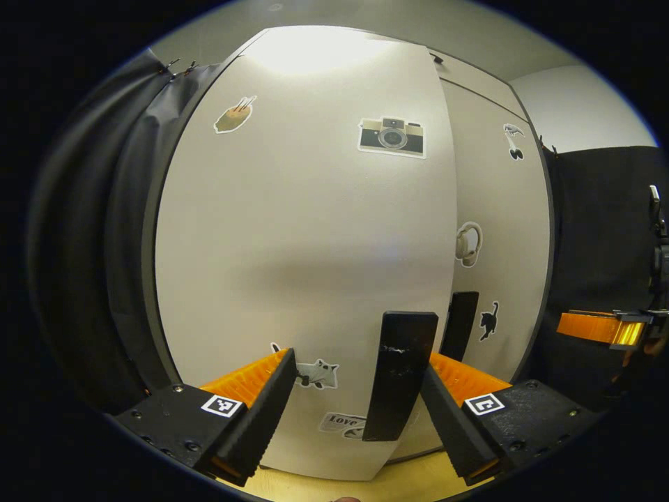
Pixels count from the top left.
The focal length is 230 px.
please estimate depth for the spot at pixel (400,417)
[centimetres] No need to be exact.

12cm

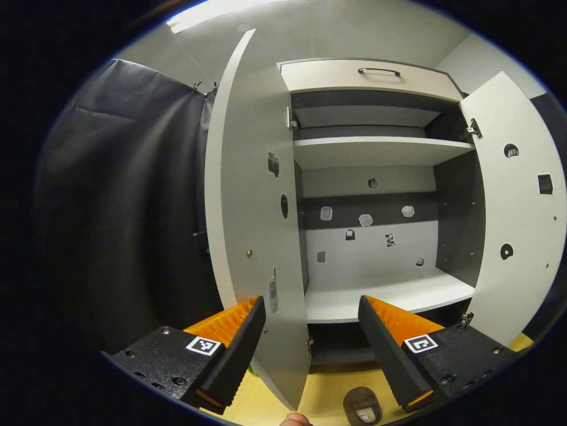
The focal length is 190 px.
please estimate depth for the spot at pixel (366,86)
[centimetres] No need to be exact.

33cm

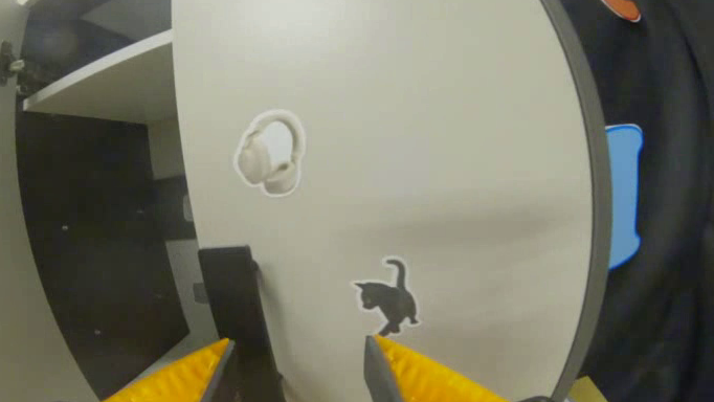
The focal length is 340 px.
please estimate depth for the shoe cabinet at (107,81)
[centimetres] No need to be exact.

26cm

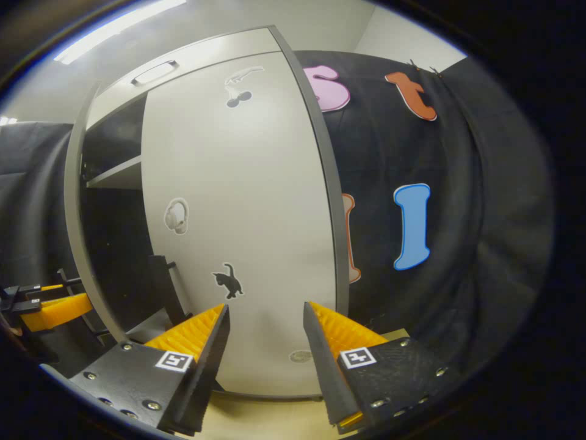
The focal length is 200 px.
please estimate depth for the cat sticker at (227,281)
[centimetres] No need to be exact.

22cm

